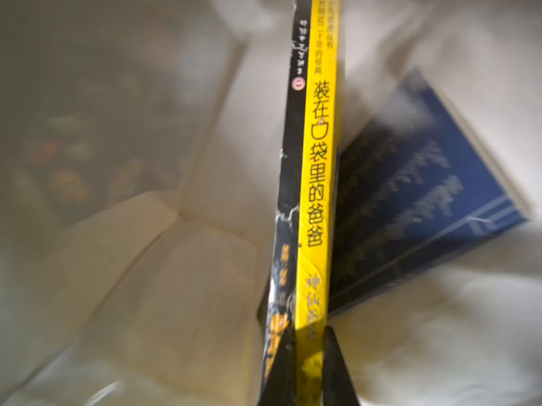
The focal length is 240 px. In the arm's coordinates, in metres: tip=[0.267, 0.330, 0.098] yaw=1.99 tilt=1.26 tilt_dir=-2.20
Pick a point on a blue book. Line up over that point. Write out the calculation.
Blue book: pixel (427, 197)
Going straight down, the gripper lands at: (302, 341)
Gap right in the picture ≈ 0.030 m
Gap up in the picture ≈ 0.070 m
Picture right, in the arm's axes = (cos(yaw), sin(yaw)) = (cos(1.99), sin(1.99)) = (-0.407, 0.913)
Picture up, in the arm's axes = (-sin(yaw), cos(yaw)) = (-0.913, -0.407)
Move = gap right × picture right + gap up × picture up = 0.030 × (-0.407, 0.913) + 0.070 × (-0.913, -0.407) = (-0.076, -0.001) m
Goal = tip + move = (0.267, 0.330) + (-0.076, -0.001) = (0.191, 0.329) m
Length of the move = √((-0.076)² + (-0.001)²) = 0.076 m
Already lined up (within 0.02 m)? 0.076 ≥ 0.02, so no
